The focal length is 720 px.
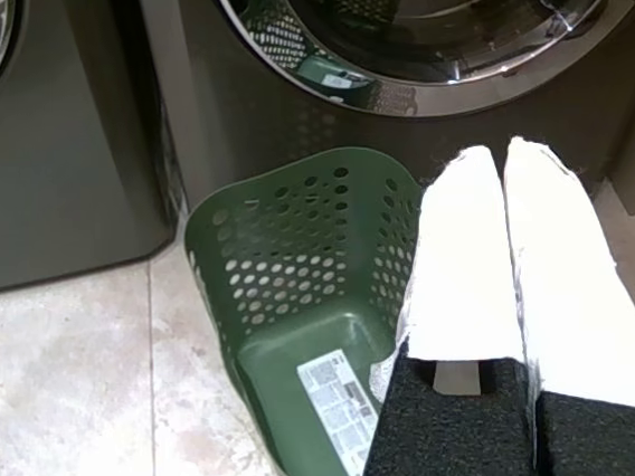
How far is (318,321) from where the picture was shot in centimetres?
106.7

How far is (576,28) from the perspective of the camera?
823 millimetres

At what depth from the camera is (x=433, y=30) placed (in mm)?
816

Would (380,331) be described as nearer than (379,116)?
No

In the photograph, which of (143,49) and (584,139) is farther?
(584,139)

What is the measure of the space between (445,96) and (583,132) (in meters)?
0.252

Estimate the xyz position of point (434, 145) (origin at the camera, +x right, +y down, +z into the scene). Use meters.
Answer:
(0.157, -0.127, 0.964)

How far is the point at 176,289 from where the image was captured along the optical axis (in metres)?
1.128

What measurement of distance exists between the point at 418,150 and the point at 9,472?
0.654 metres

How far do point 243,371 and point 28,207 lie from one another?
13.80 inches

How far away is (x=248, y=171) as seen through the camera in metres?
0.989

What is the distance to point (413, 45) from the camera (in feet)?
2.714

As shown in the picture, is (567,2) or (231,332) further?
(231,332)

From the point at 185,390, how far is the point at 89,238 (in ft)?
0.824

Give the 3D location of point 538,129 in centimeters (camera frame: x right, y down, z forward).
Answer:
(30.7, -15.4, 97.2)

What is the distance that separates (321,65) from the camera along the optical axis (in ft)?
2.715

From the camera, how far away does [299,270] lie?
99.8 cm

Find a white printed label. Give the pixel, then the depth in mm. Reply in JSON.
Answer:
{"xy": [339, 402], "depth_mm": 1004}
